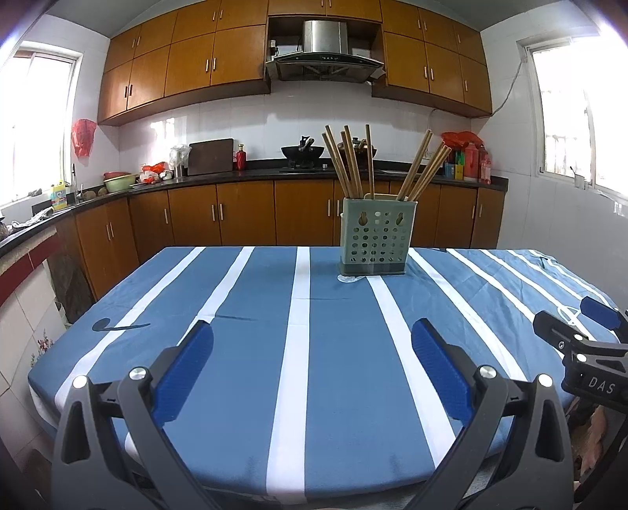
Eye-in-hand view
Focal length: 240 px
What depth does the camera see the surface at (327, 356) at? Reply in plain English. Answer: In camera coordinates, the surface at (327, 356) has a depth of 25.3 centimetres.
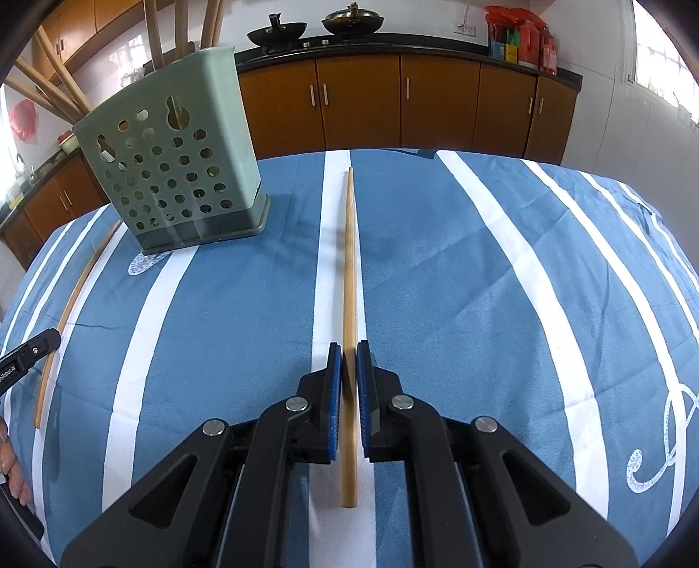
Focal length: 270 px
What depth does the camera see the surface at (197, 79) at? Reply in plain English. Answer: In camera coordinates, the surface at (197, 79) has a depth of 10.0 centimetres.
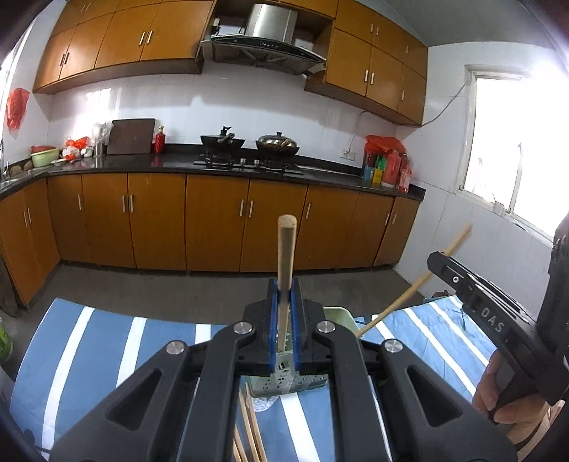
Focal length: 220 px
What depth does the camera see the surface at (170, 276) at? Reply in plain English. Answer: In camera coordinates, the surface at (170, 276) has a depth of 138.1 centimetres.
